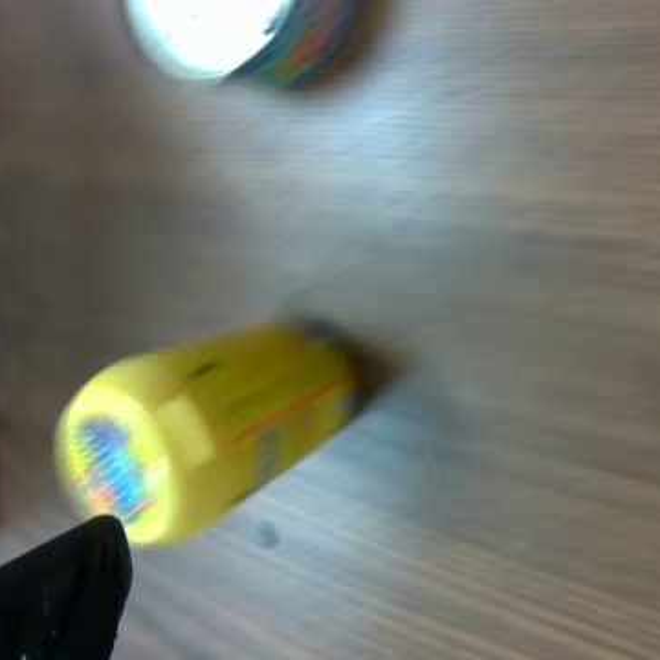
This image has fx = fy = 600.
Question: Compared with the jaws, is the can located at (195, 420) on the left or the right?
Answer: Left.

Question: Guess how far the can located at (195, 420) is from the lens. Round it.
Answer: Roughly 0.17 m.

